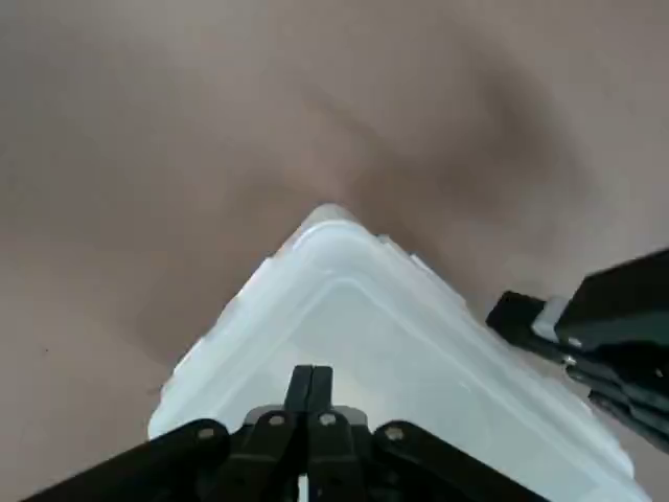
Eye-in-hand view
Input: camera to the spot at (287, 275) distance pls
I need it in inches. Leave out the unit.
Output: 6
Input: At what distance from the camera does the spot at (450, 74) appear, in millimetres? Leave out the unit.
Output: 262
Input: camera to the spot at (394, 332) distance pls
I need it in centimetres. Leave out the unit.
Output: 16
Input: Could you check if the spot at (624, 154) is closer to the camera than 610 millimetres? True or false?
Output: True.
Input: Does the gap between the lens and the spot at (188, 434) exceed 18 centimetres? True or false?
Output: False.
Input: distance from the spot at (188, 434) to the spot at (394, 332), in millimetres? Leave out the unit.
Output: 87
